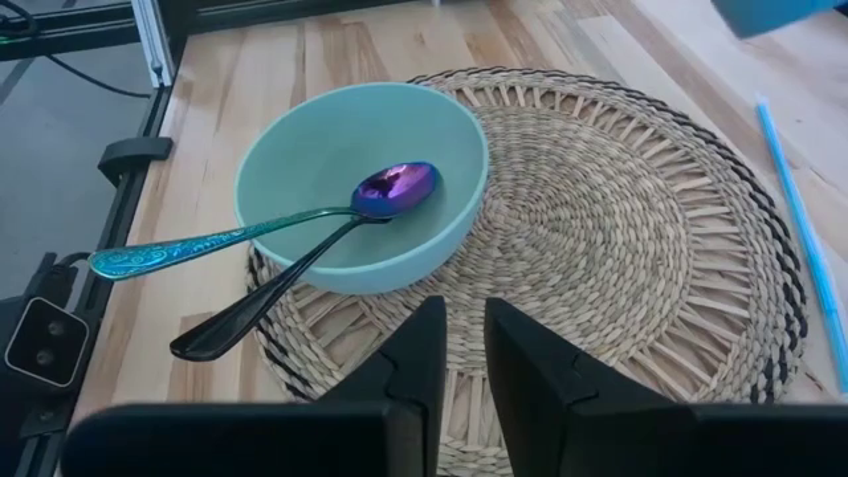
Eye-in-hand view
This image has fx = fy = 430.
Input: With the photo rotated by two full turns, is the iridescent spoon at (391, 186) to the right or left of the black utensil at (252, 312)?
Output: right
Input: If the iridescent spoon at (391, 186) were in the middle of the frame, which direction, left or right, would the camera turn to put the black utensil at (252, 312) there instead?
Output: left
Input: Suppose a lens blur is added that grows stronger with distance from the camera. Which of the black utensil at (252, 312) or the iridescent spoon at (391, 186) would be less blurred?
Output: the black utensil
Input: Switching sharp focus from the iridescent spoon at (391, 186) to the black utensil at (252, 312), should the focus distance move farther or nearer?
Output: nearer
